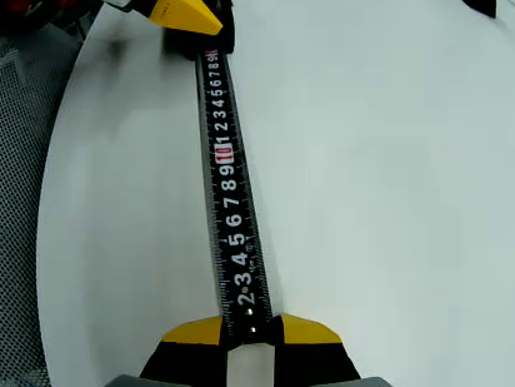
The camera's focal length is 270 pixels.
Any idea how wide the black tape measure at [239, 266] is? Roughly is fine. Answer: 2 centimeters.
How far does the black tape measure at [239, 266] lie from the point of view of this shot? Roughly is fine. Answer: 12 centimeters.
